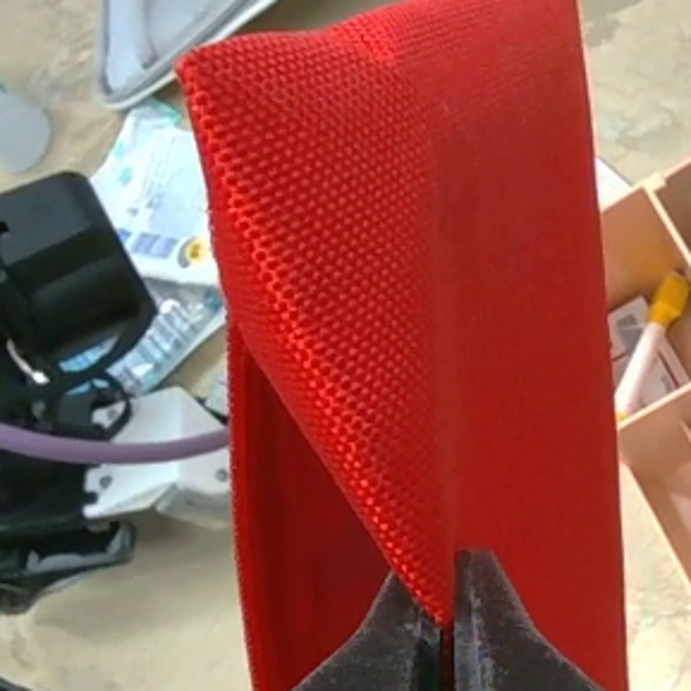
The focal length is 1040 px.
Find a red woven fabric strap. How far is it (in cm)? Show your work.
Location: (393, 135)
Opposite edges: (375, 12), (446, 620)
Size in the image = √((446 - 375)² + (620 - 12)²) = 612 px
Real size ≈ 7.0 cm
Distance from the camera = focal length · real size / size in the image = 1040 · 7.0 / 612 = 11.9 cm
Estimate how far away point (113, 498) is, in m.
0.472
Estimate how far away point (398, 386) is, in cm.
11.0
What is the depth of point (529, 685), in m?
0.094
